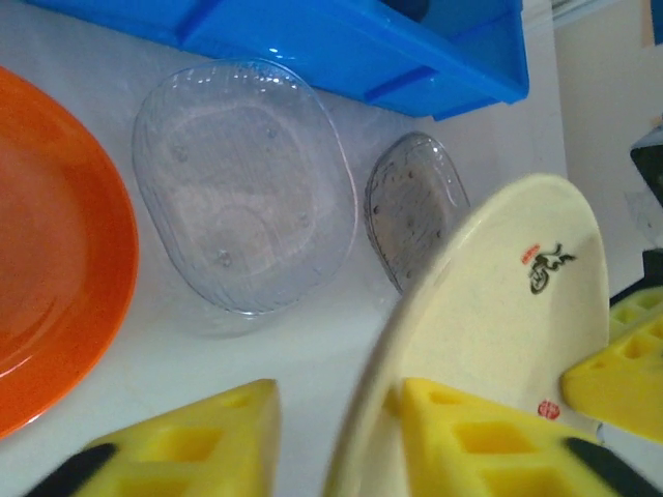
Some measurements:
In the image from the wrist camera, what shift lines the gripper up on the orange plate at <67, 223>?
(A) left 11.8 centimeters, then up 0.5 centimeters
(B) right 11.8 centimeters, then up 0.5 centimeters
A
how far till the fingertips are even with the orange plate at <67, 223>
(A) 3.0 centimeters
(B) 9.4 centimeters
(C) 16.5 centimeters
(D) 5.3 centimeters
B
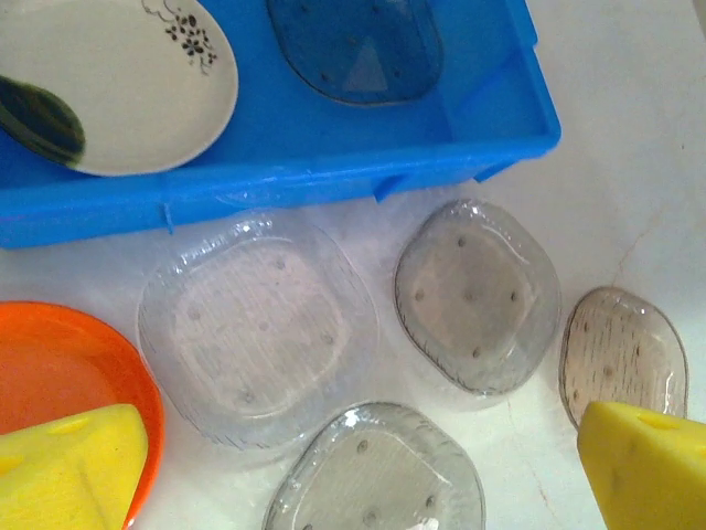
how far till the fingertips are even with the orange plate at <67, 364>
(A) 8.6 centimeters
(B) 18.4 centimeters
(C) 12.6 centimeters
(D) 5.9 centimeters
C
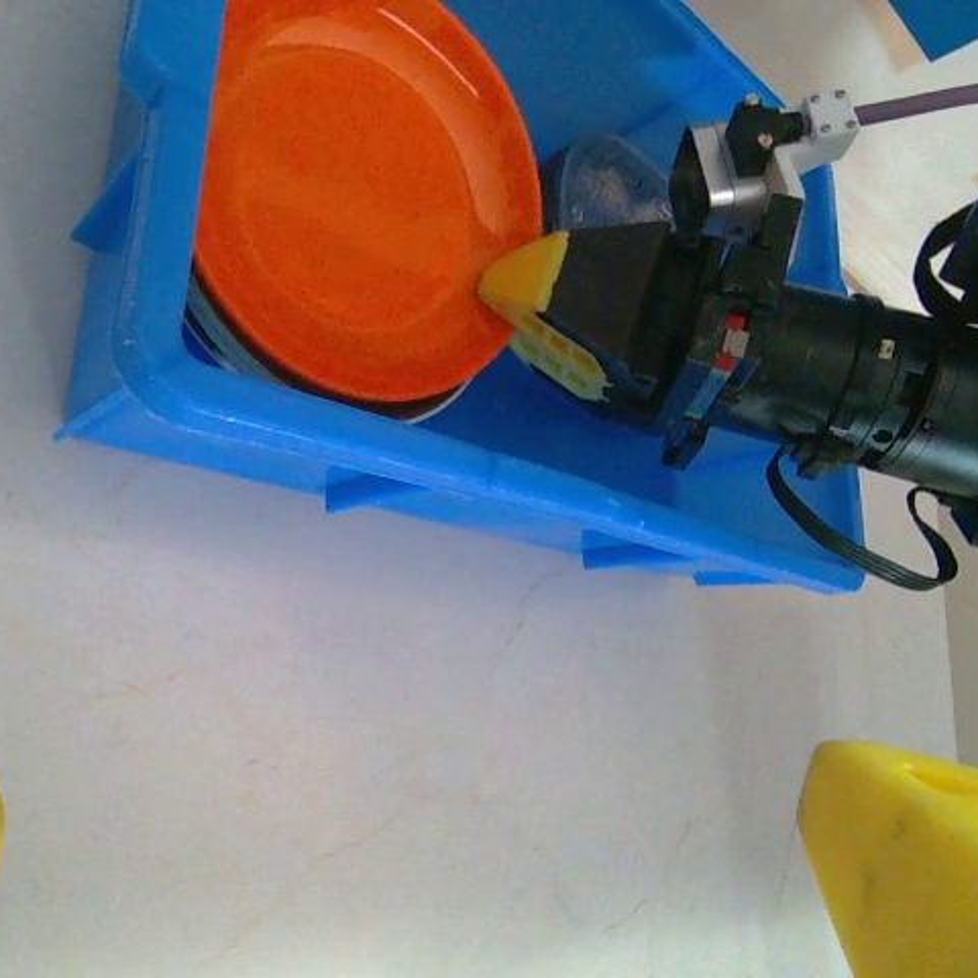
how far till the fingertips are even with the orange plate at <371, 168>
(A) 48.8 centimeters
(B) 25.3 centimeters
B
